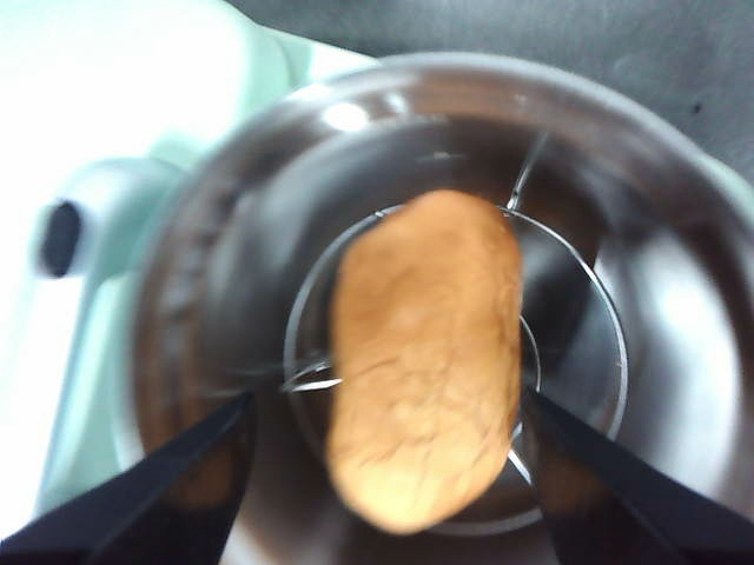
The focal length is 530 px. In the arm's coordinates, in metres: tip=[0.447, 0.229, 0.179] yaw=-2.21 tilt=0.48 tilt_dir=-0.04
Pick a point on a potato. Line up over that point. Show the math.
Potato: pixel (424, 360)
Where the gripper would land: (399, 400)
Offset right in the image: about 0.005 m
Offset up in the image: about 0.010 m
Image right, in the arm's axes = (cos(yaw), sin(yaw)) = (cos(-2.21), sin(-2.21)) = (-0.597, -0.803)
Image up, in the arm's axes = (-sin(yaw), cos(yaw)) = (0.803, -0.597)
Move = offset right * image right + offset up * image up = 0.005 * (-0.597, -0.803) + 0.010 * (0.803, -0.597) = (0.005, -0.010) m
Goal = tip + move = (0.447, 0.229) + (0.005, -0.010) = (0.452, 0.219) m
Length of the move = sqrt(0.005^2 + (-0.010)^2) = 0.011 m
Lined up to begin with (within 0.02 m)? 0.011 < 0.02, so yes
